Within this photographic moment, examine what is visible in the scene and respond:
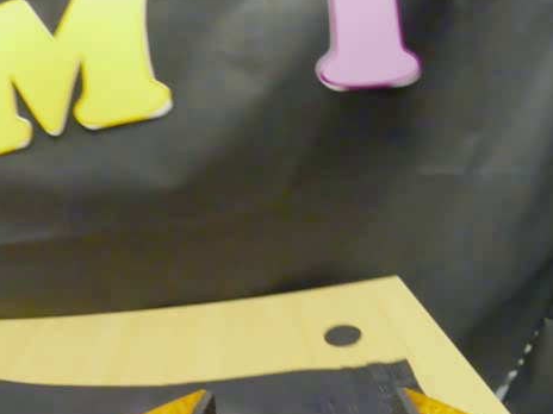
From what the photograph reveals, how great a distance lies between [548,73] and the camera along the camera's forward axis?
20.60 inches

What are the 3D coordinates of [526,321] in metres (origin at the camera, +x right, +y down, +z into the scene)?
(0.553, 0.279, 0.679)

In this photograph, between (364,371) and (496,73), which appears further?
(496,73)

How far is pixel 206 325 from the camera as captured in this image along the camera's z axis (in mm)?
562

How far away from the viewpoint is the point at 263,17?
491mm

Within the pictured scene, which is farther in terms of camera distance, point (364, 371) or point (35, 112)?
point (35, 112)

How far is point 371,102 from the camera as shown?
541mm

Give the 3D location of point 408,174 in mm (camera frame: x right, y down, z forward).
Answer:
(210, -63, 587)

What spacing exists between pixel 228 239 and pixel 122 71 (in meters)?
0.334

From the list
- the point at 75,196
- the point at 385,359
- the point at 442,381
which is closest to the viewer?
the point at 442,381

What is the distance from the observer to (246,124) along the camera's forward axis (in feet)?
1.732

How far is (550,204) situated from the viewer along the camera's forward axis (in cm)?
58.9

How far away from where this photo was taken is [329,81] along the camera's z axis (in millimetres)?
525

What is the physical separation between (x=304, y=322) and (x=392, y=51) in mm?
485

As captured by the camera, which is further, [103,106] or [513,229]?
[513,229]

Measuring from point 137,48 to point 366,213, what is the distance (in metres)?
0.460

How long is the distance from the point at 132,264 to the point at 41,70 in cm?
39.0

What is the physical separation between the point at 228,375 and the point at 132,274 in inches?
10.38

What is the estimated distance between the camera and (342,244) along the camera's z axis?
2.040ft

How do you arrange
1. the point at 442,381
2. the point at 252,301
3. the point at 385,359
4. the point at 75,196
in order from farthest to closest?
the point at 252,301, the point at 75,196, the point at 385,359, the point at 442,381

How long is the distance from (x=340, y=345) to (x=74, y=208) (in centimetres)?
45.7

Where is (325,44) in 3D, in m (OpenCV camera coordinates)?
(0.067, -0.271, 0.508)

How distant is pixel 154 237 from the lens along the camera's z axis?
0.571m
